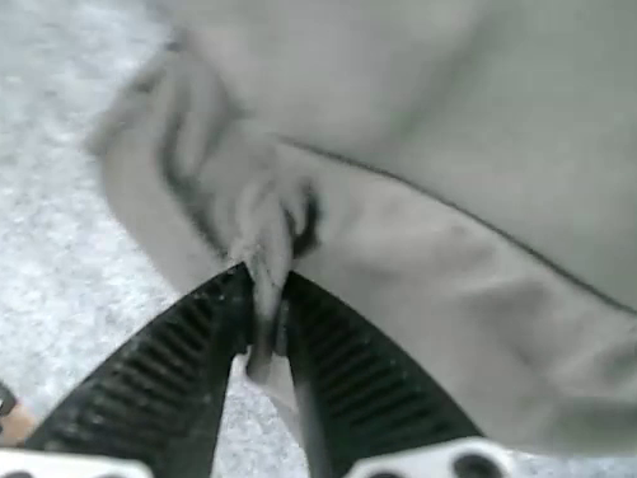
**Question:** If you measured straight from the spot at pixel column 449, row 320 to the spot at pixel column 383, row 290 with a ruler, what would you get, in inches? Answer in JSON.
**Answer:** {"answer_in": 0.8}

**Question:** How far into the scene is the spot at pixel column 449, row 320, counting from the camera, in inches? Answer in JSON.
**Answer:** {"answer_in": 6.0}

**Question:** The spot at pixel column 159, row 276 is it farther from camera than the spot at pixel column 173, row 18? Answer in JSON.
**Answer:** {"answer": true}

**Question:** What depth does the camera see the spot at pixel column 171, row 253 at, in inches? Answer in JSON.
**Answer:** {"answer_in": 5.8}

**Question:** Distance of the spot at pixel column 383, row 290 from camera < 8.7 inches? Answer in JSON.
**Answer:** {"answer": true}

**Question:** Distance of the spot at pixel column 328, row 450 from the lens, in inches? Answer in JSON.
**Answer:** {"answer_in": 3.4}

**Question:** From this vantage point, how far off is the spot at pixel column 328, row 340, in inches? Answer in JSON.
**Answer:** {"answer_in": 4.3}

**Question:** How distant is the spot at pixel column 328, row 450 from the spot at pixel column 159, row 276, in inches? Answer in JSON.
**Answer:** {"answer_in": 3.5}

